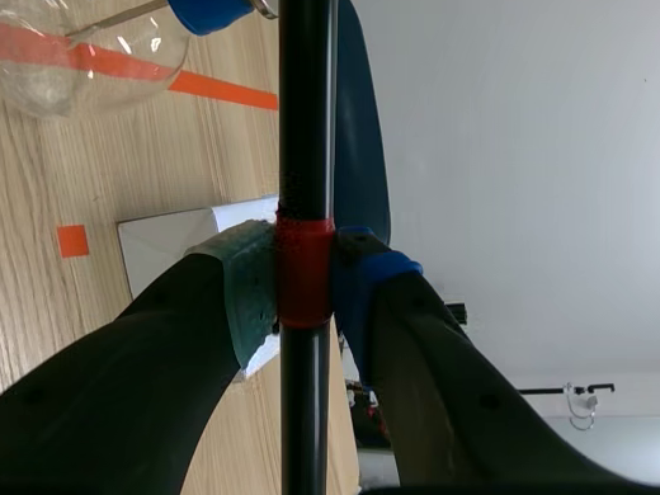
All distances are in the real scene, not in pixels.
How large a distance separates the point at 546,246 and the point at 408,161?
58.3cm

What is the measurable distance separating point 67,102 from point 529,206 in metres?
1.500

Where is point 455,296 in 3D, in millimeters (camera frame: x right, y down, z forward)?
(505, 196, 1994)

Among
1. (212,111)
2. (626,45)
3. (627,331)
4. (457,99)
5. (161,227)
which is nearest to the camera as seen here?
(161,227)

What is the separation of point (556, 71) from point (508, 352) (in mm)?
1328

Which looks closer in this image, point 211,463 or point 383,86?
point 211,463

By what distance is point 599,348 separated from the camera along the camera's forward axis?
201.0 centimetres

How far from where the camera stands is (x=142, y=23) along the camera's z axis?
0.251m

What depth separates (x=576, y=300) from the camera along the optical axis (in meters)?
1.839

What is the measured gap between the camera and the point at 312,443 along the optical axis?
0.129m

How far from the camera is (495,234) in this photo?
66.78 inches

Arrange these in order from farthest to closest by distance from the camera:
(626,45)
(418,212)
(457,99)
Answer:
(418,212) → (457,99) → (626,45)

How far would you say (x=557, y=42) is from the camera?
1177 mm

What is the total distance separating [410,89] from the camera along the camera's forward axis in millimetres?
1363

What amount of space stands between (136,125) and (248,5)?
6.67 inches

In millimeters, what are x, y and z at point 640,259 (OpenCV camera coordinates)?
(1053, 42, 1631)

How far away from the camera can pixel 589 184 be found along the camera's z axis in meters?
1.458

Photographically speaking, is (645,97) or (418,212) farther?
(418,212)

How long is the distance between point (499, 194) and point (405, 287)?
61.92 inches

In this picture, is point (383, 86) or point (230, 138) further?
point (383, 86)

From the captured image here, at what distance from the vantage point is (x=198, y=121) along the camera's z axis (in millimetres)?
435

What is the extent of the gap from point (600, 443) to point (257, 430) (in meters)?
2.386

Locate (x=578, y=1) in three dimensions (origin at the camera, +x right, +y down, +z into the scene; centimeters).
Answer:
(57.5, -56.9, 109.6)
